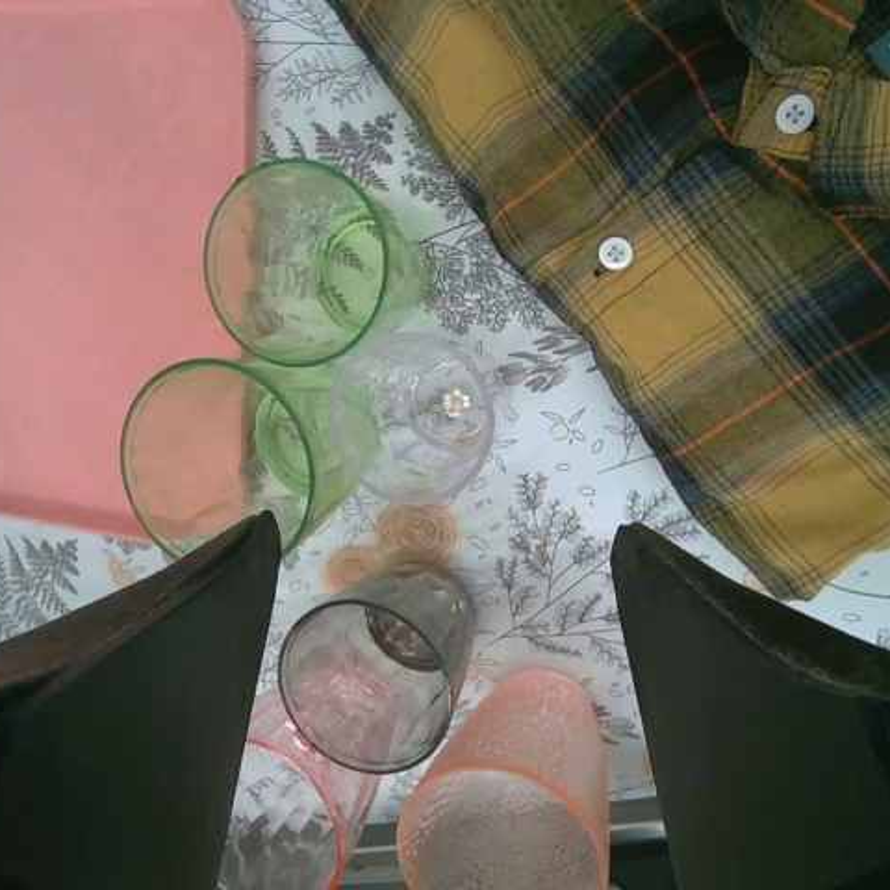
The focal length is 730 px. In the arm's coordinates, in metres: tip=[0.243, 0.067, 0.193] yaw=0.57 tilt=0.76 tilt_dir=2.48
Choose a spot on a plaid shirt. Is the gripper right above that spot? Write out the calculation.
Plaid shirt: pixel (746, 243)
Going straight down, the gripper lands at: (575, 422)
Error right in the picture ≈ 0.064 m
Error up in the picture ≈ 0.072 m
Picture right, in the arm's axes = (cos(yaw), sin(yaw)) = (cos(0.57), sin(0.57)) = (0.842, 0.540)
Picture up, in the arm's axes = (-sin(yaw), cos(yaw)) = (-0.540, 0.842)
Move = error right · picture right + error up · picture up = 0.064 · (0.842, 0.540) + 0.072 · (-0.540, 0.842) = (0.015, 0.095) m
Goal = tip + move = (0.243, 0.067) + (0.015, 0.095) = (0.258, 0.162) m
Distance to move = √(0.015² + 0.095²) = 0.096 m
Lined up (within 0.02 m)? 0.096 ≥ 0.02, so no
